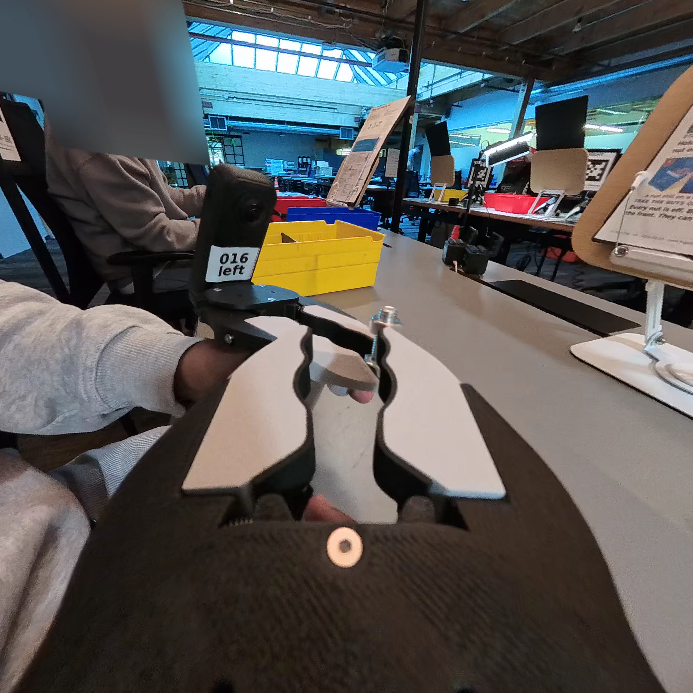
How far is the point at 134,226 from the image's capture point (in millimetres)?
839

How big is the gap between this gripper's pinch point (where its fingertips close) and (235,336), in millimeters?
72

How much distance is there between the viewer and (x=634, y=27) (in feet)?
14.76

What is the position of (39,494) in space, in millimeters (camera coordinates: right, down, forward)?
(-234, 113, 222)

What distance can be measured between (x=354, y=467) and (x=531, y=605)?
7.97 inches

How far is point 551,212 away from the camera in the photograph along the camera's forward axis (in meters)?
1.83

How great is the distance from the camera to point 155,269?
0.95 meters

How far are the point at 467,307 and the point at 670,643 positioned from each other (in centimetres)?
44.8

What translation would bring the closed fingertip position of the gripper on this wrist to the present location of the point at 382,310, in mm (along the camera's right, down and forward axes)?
(20, -12, 9)

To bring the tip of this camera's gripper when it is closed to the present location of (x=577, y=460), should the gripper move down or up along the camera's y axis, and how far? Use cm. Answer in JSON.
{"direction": "down", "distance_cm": 10.5}

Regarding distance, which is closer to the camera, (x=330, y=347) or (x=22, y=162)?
(x=330, y=347)

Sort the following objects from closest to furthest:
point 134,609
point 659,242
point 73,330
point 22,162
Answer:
point 134,609
point 73,330
point 659,242
point 22,162

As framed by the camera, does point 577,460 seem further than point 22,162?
No

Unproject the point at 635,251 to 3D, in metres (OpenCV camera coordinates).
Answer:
(0.300, -0.099, 0.302)

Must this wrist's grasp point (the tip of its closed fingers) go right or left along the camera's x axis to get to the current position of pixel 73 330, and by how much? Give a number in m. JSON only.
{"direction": "left", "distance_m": 0.224}

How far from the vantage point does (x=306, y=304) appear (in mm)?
235

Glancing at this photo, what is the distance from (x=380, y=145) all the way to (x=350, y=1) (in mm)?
5353

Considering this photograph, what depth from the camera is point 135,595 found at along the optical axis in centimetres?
4.5

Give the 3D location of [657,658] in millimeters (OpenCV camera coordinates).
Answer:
(156, 157, 146)

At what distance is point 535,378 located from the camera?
0.35 meters

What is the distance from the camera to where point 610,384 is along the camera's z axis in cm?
34.3

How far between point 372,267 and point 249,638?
1.913 ft

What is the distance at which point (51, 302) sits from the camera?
0.28m

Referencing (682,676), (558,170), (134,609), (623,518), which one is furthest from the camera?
(558,170)

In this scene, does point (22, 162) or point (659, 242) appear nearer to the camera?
point (659, 242)

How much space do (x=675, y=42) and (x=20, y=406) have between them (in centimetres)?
851.5

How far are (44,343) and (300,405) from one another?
281 mm
